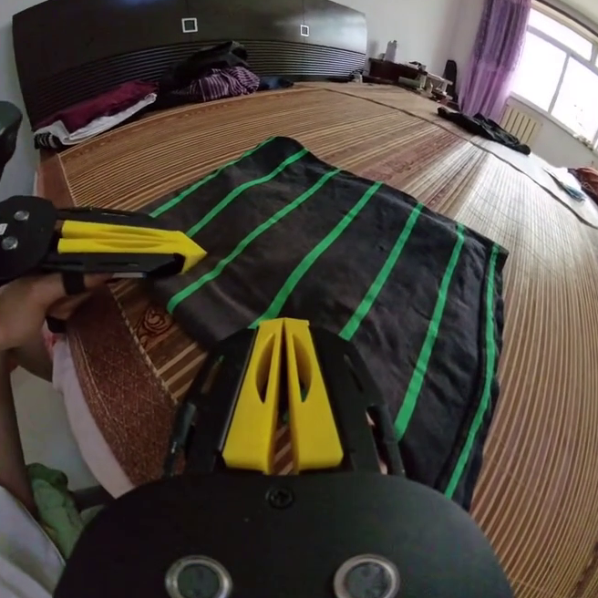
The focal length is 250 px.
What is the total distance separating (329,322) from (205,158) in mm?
371

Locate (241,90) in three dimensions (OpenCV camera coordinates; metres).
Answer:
(-0.189, -0.718, 0.697)

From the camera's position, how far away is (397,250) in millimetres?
265

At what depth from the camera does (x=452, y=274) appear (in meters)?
0.255

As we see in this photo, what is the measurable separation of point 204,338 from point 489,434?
9.81 inches

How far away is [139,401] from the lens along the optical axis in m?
0.164

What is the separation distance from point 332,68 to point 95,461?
7.168 feet

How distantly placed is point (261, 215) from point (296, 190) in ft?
0.245

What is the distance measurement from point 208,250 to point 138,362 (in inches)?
5.13

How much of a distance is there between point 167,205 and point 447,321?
34.8 cm

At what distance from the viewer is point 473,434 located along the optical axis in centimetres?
15.5

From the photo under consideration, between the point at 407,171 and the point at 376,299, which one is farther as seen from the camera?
the point at 407,171

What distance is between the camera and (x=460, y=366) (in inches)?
7.41

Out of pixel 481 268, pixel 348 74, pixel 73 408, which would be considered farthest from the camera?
pixel 348 74

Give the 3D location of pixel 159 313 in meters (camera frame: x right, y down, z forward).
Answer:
(-0.126, 0.013, 0.211)

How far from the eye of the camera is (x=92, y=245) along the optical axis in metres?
0.144

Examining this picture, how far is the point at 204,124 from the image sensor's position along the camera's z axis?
0.498 meters

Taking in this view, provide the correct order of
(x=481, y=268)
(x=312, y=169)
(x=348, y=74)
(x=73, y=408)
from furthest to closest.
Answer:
(x=348, y=74) > (x=312, y=169) > (x=481, y=268) > (x=73, y=408)

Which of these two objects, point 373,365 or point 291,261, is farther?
point 291,261

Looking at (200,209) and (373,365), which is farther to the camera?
(200,209)

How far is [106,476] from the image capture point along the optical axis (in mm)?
131

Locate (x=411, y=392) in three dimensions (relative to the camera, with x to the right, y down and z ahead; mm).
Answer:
(83, 68, 173)

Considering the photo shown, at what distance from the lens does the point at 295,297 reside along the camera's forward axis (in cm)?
21.9
